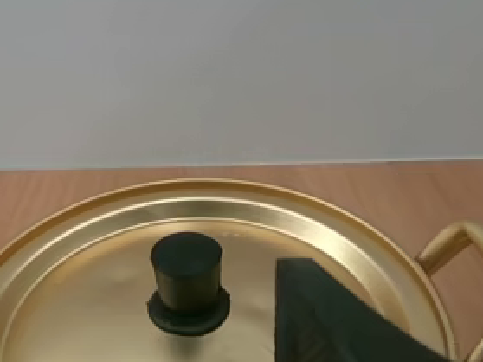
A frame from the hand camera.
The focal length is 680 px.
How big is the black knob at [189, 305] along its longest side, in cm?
3.3 centimetres

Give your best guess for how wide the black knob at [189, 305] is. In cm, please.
2.1 centimetres

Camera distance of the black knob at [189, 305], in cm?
21.8 centimetres

